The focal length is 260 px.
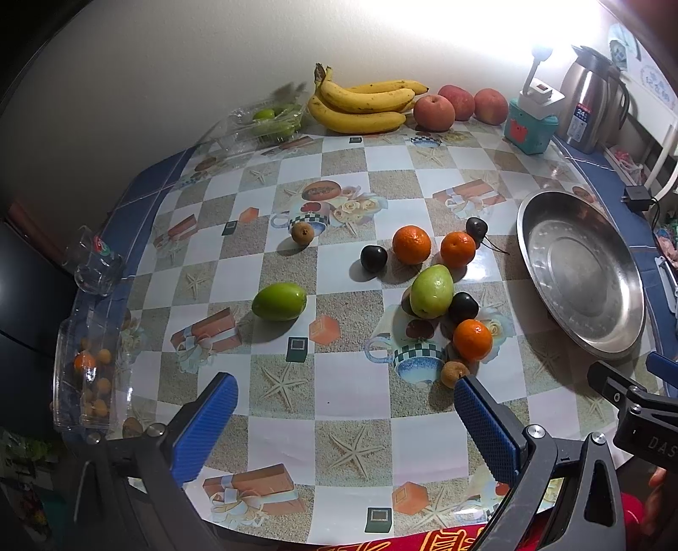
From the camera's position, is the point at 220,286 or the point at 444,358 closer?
the point at 444,358

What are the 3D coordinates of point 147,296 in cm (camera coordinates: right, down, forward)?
(-28.5, -0.3, 30.1)

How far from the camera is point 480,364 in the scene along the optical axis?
209mm

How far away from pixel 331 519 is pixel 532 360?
0.236 meters

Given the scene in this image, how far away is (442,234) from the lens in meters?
0.272

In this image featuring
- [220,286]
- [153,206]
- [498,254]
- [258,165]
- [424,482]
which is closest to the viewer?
[424,482]

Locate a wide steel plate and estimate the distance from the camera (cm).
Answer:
[551,212], 25.5 cm

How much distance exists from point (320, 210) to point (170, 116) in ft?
1.699

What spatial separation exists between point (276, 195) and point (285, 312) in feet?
0.631

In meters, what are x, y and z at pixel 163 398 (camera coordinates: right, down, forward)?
(-0.210, 0.117, 0.234)

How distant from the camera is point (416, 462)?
0.181 metres

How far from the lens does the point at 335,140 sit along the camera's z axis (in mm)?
374

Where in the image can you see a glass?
(95,267)

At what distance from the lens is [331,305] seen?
255mm

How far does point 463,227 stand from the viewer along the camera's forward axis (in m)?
0.273

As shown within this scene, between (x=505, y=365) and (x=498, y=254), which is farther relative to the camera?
(x=498, y=254)

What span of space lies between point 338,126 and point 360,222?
0.213 metres

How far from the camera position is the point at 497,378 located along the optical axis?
0.200 meters

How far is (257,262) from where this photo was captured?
0.956 feet
